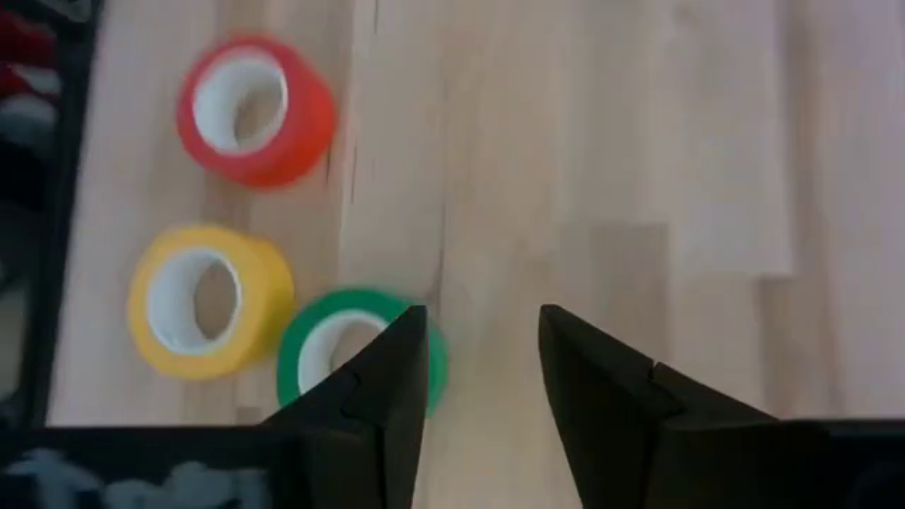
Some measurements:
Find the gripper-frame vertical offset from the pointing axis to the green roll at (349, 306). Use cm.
down by 2.6 centimeters
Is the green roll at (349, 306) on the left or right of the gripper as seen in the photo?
left
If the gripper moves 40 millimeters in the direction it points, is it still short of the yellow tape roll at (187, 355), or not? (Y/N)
Y
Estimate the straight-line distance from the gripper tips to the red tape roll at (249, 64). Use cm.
16.3 centimeters
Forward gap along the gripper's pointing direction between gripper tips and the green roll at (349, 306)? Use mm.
65 millimeters
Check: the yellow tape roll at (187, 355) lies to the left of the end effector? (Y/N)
Y
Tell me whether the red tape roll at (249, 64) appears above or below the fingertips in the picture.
above
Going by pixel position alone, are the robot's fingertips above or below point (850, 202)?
below
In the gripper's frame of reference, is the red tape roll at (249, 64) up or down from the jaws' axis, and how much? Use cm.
up by 6.4 centimeters
